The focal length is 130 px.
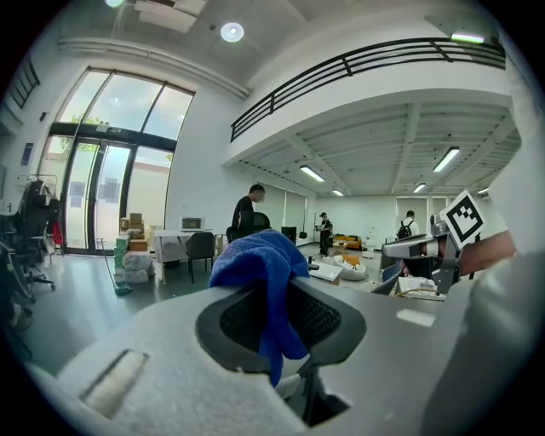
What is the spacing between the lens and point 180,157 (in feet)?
6.930

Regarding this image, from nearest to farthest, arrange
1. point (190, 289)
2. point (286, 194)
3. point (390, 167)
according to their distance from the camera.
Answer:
1. point (190, 289)
2. point (390, 167)
3. point (286, 194)

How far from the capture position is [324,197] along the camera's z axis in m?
5.234

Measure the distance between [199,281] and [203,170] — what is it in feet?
7.162

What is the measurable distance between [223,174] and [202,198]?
2.498 ft

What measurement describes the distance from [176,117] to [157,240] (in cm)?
246.1

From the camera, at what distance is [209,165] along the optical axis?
2568 millimetres

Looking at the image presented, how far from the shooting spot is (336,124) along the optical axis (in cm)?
199.0

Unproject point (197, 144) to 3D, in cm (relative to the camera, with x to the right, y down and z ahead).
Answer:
(-157.9, -151.2, 225.7)

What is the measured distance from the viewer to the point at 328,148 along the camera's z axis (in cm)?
278.1

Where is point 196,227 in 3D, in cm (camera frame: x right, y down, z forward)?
(-142.5, 20.6, 216.3)

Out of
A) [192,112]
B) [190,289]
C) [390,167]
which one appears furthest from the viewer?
[390,167]

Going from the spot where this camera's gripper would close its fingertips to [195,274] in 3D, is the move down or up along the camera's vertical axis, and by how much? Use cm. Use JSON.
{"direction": "down", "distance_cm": 97.7}

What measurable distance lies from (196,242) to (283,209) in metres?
3.389

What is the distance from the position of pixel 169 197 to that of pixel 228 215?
1388 millimetres

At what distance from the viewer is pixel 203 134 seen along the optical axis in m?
2.269

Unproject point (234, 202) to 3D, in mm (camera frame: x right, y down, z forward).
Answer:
(-992, -367, 3179)

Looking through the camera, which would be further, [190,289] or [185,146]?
[185,146]

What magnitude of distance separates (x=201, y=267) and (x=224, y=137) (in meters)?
2.888

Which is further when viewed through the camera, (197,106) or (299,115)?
(197,106)

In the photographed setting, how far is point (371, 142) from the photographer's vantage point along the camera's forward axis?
7.125 feet

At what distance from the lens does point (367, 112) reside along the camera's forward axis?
1418 millimetres

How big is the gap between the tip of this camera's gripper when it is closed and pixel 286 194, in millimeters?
4611

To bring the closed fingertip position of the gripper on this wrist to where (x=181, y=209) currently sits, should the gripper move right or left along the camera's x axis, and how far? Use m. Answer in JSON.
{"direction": "left", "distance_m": 1.914}

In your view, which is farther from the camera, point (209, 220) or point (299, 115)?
point (209, 220)

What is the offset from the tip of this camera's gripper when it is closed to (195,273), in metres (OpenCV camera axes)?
(-1.412, 0.974, 1.886)

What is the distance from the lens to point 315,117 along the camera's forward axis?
1.450 meters
